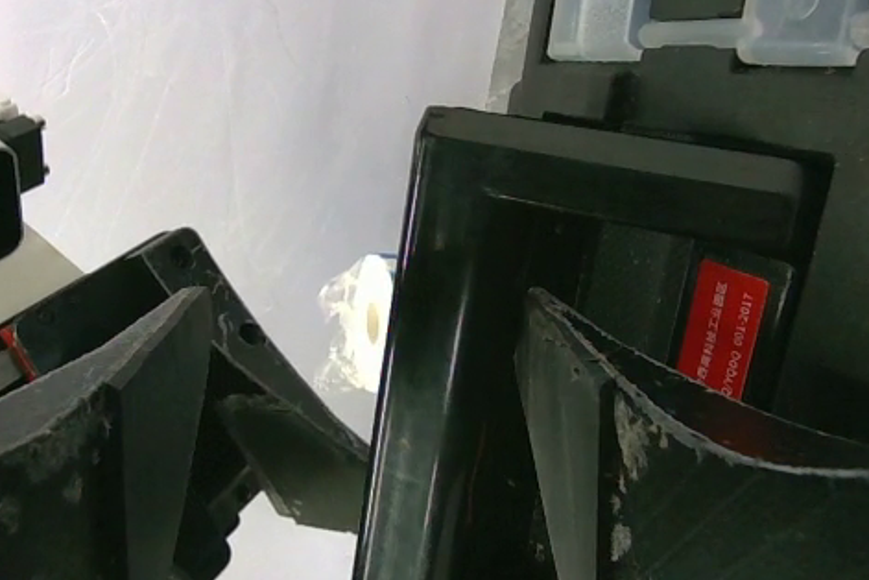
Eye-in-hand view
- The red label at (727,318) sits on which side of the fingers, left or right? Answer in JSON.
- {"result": "right"}
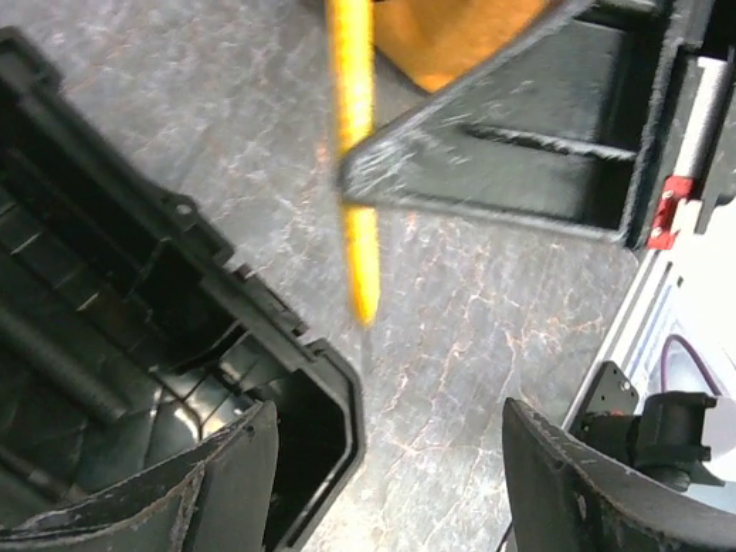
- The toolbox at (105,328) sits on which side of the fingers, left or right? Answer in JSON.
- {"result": "left"}
